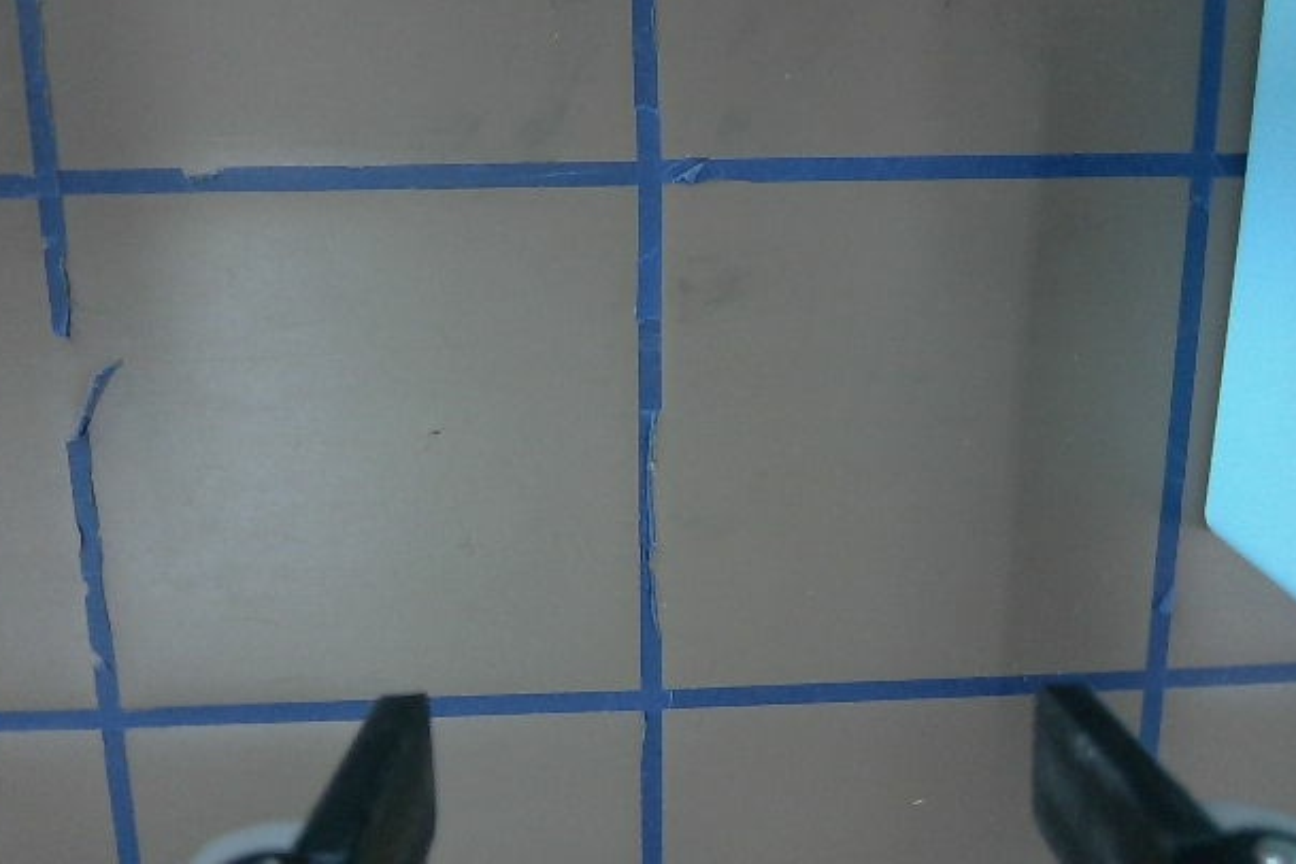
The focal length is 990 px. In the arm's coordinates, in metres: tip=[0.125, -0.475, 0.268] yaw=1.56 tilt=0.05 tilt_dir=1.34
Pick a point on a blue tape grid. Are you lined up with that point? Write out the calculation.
Blue tape grid: at (1205, 162)
Spot straight below the gripper: (653, 410)
Gap right in the picture ≈ 0.238 m
Gap up in the picture ≈ 0.102 m
Picture right, in the arm's axes = (cos(yaw), sin(yaw)) = (cos(1.56), sin(1.56)) = (0.011, 1.000)
Picture up, in the arm's axes = (-sin(yaw), cos(yaw)) = (-1.000, 0.011)
Move = gap right · picture right + gap up · picture up = 0.238 · (0.011, 1.000) + 0.102 · (-1.000, 0.011) = (-0.099, 0.239) m
New position = tip + move = (0.125, -0.475) + (-0.099, 0.239) = (0.026, -0.236) m
Distance to move = √((-0.099)² + 0.239²) = 0.259 m
Lined up (within 0.02 m)? 0.259 ≥ 0.02, so no
